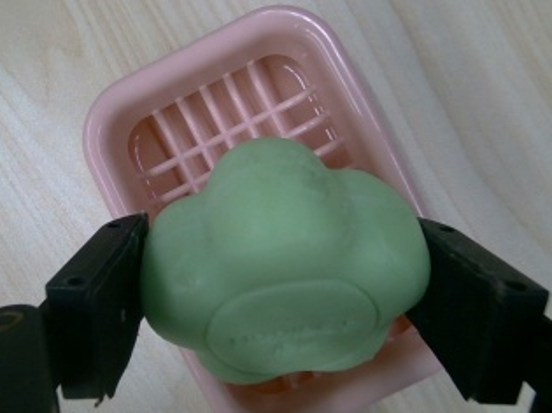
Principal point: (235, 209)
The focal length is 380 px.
Q: What is the position of the green soap expressed in the camera frame? Axes: x right, y down, z forward. Answer in meters.
A: (0.009, 0.010, 0.066)
